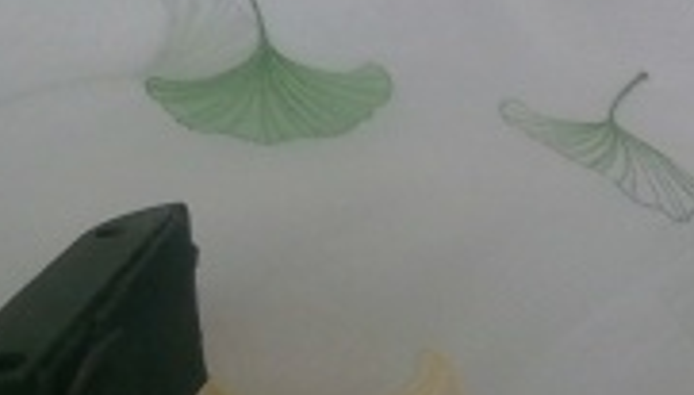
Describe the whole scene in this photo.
A pale surface printed with fan-shaped leaves fills the view, with green ones near the top and a bit of yellow at the bottom edge. A dark gripper finger reaches in from the lower left. No loose objects are plainly visible on the surface.

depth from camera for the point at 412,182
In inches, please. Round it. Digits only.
8

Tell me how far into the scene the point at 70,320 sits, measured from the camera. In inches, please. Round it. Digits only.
3

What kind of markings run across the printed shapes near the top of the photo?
Fine lines fan out from the stem across each leaf shape.

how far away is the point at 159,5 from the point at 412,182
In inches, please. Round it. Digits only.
3

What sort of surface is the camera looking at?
It is a pale, greyish-white surface decorated with a leaf print.

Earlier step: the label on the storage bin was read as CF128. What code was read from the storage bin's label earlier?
CF128

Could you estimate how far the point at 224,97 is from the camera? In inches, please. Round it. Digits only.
7

